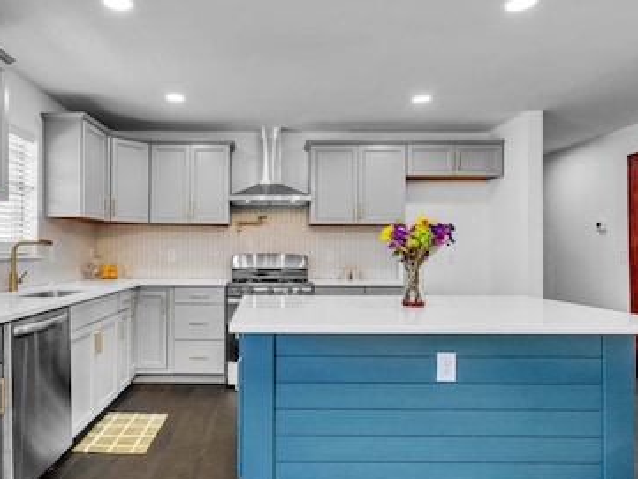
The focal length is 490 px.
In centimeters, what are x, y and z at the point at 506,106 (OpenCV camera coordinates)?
(161, -116, 458)

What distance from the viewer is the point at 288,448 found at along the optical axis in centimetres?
233

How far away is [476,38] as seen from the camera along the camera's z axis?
3088 mm

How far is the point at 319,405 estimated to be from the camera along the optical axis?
2351mm

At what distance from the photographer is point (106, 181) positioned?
428 cm

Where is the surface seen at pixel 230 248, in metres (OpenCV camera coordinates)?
(-0.95, 0.10, 5.10)

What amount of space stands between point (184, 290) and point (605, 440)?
3274 millimetres

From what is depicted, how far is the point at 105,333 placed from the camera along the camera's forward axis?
3.46m

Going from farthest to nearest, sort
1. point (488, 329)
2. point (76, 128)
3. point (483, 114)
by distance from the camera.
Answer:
1. point (483, 114)
2. point (76, 128)
3. point (488, 329)

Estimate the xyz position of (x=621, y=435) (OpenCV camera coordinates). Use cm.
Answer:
(139, 92, 249)

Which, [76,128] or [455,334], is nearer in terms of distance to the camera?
[455,334]

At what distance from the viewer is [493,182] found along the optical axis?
5.40m

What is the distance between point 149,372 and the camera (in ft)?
14.3

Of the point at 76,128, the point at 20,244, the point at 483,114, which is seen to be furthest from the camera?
the point at 483,114

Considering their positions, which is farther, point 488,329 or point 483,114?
point 483,114

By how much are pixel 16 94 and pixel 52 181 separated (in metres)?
0.72

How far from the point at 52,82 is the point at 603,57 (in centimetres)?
389

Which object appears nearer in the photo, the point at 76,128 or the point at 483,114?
the point at 76,128

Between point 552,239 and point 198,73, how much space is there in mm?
5664

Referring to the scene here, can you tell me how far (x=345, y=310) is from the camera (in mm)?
2656

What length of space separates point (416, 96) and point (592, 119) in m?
2.17

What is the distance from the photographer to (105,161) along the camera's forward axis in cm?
426

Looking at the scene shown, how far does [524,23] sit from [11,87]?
3.34 m
